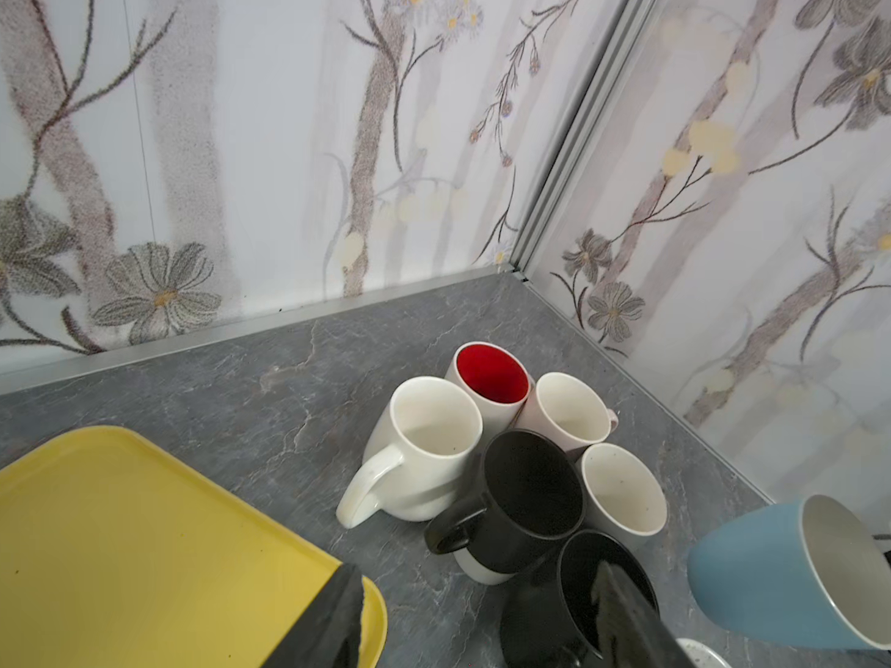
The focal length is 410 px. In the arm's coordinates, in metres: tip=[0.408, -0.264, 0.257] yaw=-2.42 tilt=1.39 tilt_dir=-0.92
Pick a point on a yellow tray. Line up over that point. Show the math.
Yellow tray: at (93, 587)
Spot straight below the gripper: below the picture
Gap right in the picture ≈ -0.161 m
Gap up in the picture ≈ 0.075 m
Picture right, in the arm's axes = (cos(yaw), sin(yaw)) = (cos(-2.42), sin(-2.42)) = (-0.751, -0.661)
Picture up, in the arm's axes = (-sin(yaw), cos(yaw)) = (0.661, -0.751)
Move = gap right × picture right + gap up × picture up = -0.161 × (-0.751, -0.661) + 0.075 × (0.661, -0.751) = (0.170, 0.050) m
New position = tip + move = (0.408, -0.264) + (0.170, 0.050) = (0.578, -0.214) m
Distance to move = √(0.170² + 0.050²) = 0.177 m
Lined up before the move (within 0.02 m)? 0.177 ≥ 0.02, so no
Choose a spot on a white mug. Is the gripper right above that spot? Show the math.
White mug: at (427, 432)
Spot straight below the gripper: below the picture
Gap right in the picture ≈ 0.025 m
Gap up in the picture ≈ 0.210 m
Picture right, in the arm's axes = (cos(yaw), sin(yaw)) = (cos(-2.42), sin(-2.42)) = (-0.751, -0.661)
Picture up, in the arm's axes = (-sin(yaw), cos(yaw)) = (0.661, -0.751)
Move = gap right × picture right + gap up × picture up = 0.025 × (-0.751, -0.661) + 0.210 × (0.661, -0.751) = (0.120, -0.174) m
New position = tip + move = (0.408, -0.264) + (0.120, -0.174) = (0.528, -0.438) m
Distance to move = √(0.120² + (-0.174)²) = 0.211 m
Lined up (within 0.02 m)? 0.211 ≥ 0.02, so no
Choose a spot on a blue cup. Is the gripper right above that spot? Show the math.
Blue cup: at (789, 574)
Spot straight below the gripper: below the picture
Gap right in the picture ≈ 0.232 m
Gap up in the picture ≈ 0.072 m
Picture right, in the arm's axes = (cos(yaw), sin(yaw)) = (cos(-2.42), sin(-2.42)) = (-0.751, -0.661)
Picture up, in the arm's axes = (-sin(yaw), cos(yaw)) = (0.661, -0.751)
Move = gap right × picture right + gap up × picture up = 0.232 × (-0.751, -0.661) + 0.072 × (0.661, -0.751) = (-0.127, -0.207) m
New position = tip + move = (0.408, -0.264) + (-0.127, -0.207) = (0.281, -0.471) m
Distance to move = √((-0.127)² + (-0.207)²) = 0.243 m
Lined up (within 0.02 m)? 0.243 ≥ 0.02, so no
